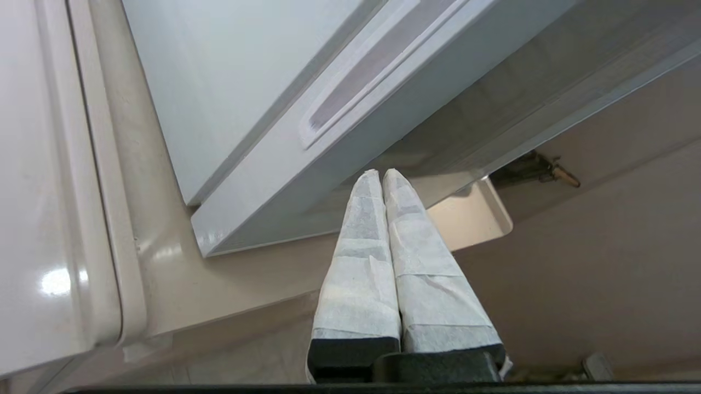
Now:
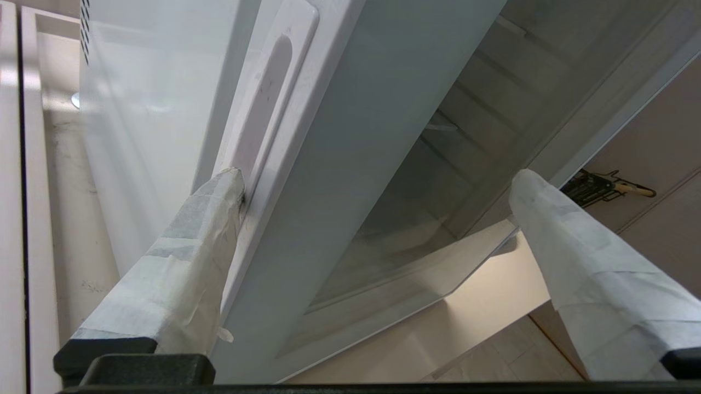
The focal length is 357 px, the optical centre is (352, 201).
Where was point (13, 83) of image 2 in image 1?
out of view
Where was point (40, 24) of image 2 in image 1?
out of view
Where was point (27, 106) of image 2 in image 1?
out of view
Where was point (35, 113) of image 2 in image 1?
out of view
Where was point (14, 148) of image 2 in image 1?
out of view
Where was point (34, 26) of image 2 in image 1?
out of view
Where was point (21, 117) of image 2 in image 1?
out of view
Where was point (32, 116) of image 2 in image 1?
out of view
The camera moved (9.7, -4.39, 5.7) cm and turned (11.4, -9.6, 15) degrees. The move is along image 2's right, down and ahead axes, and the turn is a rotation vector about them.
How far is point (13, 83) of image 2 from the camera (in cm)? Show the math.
Same point in image 1: out of view, so can't triangulate
Depth by eye ≈ 45.0 cm
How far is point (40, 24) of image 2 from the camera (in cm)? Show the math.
Same point in image 1: out of view, so can't triangulate
Depth by eye ≈ 56.5 cm
